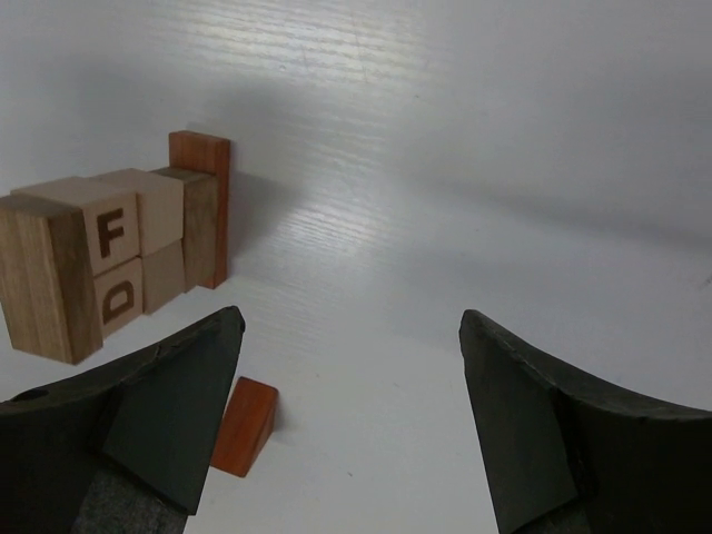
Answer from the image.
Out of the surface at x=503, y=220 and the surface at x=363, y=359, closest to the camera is the surface at x=503, y=220.
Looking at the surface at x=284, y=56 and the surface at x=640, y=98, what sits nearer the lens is the surface at x=640, y=98.
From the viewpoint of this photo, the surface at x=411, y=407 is 0.279 metres away.
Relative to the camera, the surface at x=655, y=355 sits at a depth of 0.227 metres.
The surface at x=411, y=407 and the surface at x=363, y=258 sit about 0.104 metres from each other.
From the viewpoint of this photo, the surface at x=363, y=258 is 0.249 metres away.
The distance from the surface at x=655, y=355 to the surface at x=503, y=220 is 0.108 metres.
